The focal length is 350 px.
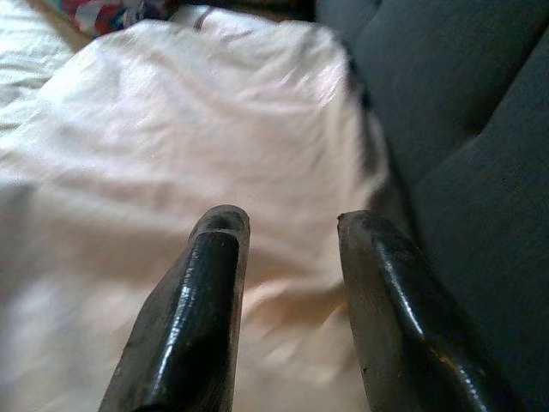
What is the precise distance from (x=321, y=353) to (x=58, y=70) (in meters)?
0.361

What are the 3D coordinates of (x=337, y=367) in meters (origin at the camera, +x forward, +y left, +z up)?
(0.148, -0.028, -0.072)

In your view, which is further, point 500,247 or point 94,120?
point 94,120

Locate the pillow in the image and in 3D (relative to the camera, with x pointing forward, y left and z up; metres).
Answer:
(189, 130), at (0.267, 0.066, 0.055)

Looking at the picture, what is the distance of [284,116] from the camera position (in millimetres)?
298

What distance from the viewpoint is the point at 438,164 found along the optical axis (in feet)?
0.812

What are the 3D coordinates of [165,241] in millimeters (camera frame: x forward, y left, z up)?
(195, 62, -23)

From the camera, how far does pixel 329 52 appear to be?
369mm

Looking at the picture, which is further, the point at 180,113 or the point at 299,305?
the point at 180,113

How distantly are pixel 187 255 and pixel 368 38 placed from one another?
1.301 feet

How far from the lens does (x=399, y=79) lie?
1.019 feet

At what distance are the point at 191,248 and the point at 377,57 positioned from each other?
14.06 inches

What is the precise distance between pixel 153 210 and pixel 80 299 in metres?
0.061

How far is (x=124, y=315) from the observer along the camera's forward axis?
0.557 ft

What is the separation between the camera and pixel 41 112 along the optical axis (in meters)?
0.281

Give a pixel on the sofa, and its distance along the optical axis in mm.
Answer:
(462, 112), 226 mm

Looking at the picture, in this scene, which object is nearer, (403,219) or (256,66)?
(403,219)

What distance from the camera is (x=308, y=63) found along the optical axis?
1.170 ft

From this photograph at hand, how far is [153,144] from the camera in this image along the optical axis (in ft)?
0.813
